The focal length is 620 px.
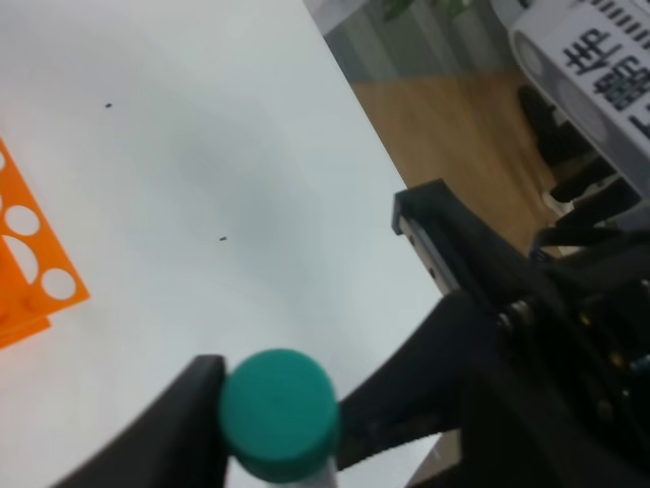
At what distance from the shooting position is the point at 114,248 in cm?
40.7

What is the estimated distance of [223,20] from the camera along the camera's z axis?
1.960ft

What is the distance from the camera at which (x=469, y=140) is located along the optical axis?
266.4 cm

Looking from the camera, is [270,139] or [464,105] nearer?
[270,139]

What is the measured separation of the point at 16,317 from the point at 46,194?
11.1cm

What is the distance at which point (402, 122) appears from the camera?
2301 mm

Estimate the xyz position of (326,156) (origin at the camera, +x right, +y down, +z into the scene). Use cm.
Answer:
(0.3, -8.6, 62.7)

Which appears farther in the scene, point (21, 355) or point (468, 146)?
point (468, 146)

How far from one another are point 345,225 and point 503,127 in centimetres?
260.6

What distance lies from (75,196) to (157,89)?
133mm

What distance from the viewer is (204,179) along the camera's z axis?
0.492 metres

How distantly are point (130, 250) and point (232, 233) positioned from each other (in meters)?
0.094

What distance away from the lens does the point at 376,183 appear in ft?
2.207

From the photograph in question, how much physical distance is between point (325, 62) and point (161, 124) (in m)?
0.279

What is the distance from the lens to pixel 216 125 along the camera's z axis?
20.79 inches

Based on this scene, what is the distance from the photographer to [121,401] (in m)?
0.367

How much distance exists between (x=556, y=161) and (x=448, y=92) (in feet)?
3.159

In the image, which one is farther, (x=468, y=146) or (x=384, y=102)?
(x=468, y=146)

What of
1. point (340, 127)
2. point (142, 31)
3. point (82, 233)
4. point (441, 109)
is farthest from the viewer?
point (441, 109)

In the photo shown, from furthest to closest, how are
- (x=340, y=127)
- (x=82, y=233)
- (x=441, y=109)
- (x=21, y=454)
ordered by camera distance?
(x=441, y=109) > (x=340, y=127) > (x=82, y=233) > (x=21, y=454)

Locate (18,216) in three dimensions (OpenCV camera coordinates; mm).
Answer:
(-161, -13, 330)

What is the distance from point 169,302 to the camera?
419 millimetres

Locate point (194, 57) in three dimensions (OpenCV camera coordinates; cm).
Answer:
(-11.3, -16.0, 54.4)
